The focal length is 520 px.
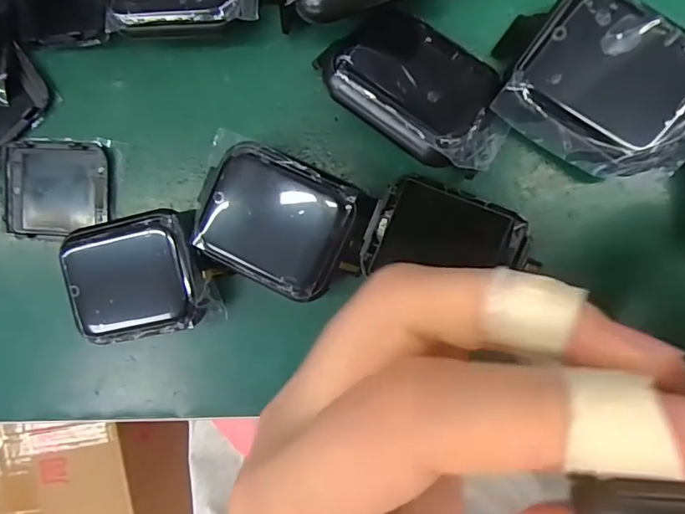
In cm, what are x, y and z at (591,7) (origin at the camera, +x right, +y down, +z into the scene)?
(6.0, -6.0, 13.2)

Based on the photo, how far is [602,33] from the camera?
13.2cm

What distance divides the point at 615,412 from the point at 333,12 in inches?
4.46

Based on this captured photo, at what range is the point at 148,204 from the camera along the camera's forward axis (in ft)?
0.542

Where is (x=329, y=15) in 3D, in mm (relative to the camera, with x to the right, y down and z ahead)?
(-4, -63, 137)

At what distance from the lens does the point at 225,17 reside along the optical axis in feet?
0.463

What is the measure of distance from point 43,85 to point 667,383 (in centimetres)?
18.6

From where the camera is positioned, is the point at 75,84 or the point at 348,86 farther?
the point at 75,84

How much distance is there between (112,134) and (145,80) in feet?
0.068

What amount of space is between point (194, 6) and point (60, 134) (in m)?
0.064

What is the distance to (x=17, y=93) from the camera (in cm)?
16.4

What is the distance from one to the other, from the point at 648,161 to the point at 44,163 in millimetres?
175

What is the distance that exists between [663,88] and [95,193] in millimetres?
162

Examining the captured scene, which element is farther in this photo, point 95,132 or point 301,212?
point 95,132

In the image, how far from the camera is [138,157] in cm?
16.5

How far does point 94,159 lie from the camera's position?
164 millimetres

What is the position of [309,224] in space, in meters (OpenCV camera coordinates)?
(-0.009, -0.009, 0.142)

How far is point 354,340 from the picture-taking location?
0.348ft

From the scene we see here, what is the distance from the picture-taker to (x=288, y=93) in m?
0.160

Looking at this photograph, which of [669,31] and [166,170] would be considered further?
[166,170]

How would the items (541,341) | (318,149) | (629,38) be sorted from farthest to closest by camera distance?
(318,149), (629,38), (541,341)

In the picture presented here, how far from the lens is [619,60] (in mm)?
132

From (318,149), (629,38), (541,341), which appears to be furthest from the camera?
(318,149)
